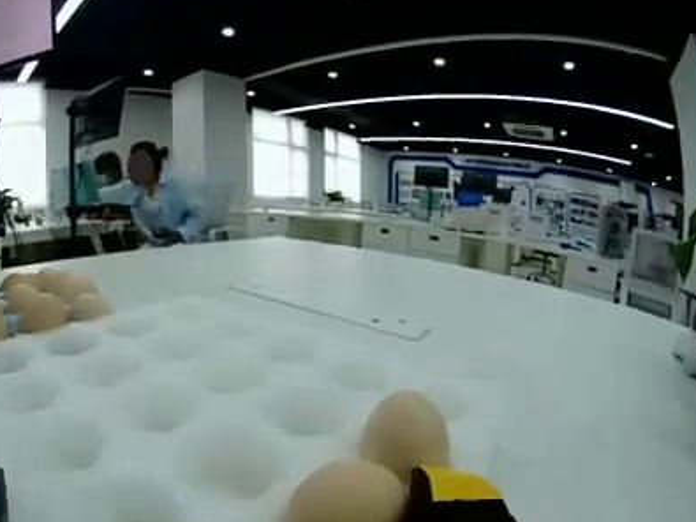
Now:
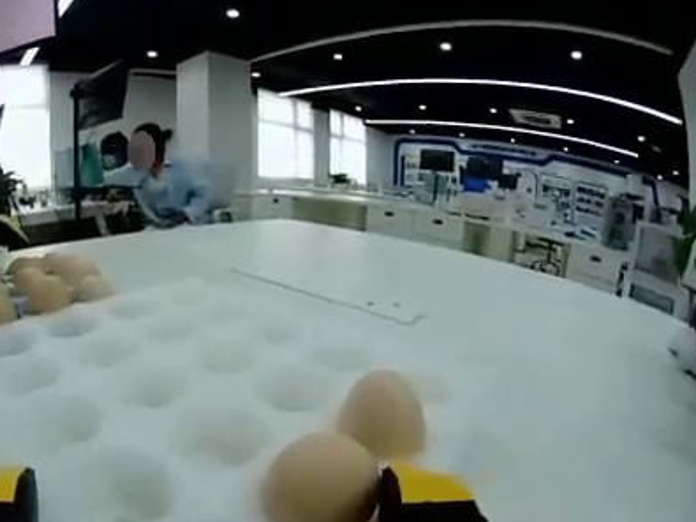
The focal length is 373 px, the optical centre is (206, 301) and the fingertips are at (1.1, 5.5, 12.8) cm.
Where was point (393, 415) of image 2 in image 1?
[418, 436]
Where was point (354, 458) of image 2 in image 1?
[382, 486]
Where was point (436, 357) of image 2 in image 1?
[447, 373]
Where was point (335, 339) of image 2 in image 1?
[347, 358]
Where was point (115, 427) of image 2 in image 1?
[118, 454]
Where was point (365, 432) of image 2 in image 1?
[390, 457]
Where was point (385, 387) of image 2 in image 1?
[407, 407]
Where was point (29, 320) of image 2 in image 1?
[23, 338]
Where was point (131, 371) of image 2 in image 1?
[134, 391]
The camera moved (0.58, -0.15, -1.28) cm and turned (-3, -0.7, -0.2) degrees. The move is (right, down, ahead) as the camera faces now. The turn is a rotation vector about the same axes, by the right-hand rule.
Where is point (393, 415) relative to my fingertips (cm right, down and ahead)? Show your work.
Same point in image 1: (418, 436)
Lens distortion: too large to triangulate
Estimated depth ≈ 13.5 cm
Right of the camera ≈ 7.7 cm
Down from the camera ≈ 4.7 cm
Offset = (right, down, depth) − fingertips = (7.7, 4.7, 13.5) − (1.1, 5.5, 12.8) = (6.6, -0.8, 0.7) cm
Between the fingers? no
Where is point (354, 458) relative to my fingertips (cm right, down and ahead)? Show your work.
Same point in image 1: (382, 486)
Lens distortion: too large to triangulate
Estimated depth ≈ 10.5 cm
Right of the camera ≈ 4.7 cm
Down from the camera ≈ 5.0 cm
Offset = (right, down, depth) − fingertips = (4.7, 5.0, 10.5) − (1.1, 5.5, 12.8) = (3.6, -0.5, -2.3) cm
Between the fingers? maybe
